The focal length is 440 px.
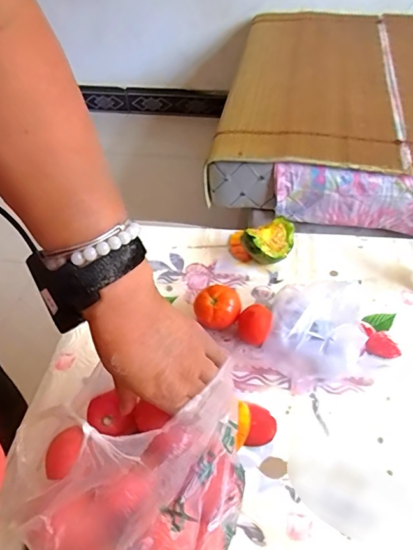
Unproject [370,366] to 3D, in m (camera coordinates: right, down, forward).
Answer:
(0.201, 0.112, 0.532)

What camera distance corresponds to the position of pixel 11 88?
0.871 feet

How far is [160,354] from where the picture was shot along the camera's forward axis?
1.130 ft

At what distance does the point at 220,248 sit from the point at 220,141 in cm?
42.7

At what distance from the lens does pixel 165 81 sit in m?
2.029

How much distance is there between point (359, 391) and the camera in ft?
1.678

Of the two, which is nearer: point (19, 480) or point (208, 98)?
point (19, 480)

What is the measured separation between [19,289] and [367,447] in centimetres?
121.1

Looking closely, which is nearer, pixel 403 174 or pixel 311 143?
pixel 403 174

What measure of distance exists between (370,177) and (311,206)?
0.143 metres

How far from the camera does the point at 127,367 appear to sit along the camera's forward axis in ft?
1.112

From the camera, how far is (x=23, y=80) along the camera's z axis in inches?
10.45

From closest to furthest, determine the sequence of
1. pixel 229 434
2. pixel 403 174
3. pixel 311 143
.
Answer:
pixel 229 434
pixel 403 174
pixel 311 143

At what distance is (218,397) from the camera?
387 mm

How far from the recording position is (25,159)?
279 mm

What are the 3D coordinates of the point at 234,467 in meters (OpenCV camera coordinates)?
(0.026, 0.177, 0.399)

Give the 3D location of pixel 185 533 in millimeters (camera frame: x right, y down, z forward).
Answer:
(-17, 210, 354)

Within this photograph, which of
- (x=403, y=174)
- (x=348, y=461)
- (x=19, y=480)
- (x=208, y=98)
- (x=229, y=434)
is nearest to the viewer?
(x=19, y=480)

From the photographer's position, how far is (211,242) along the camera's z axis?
69.7 cm

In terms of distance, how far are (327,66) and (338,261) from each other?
82.6cm

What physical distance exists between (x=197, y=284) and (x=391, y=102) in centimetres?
83.1

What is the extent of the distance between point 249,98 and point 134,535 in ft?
4.229
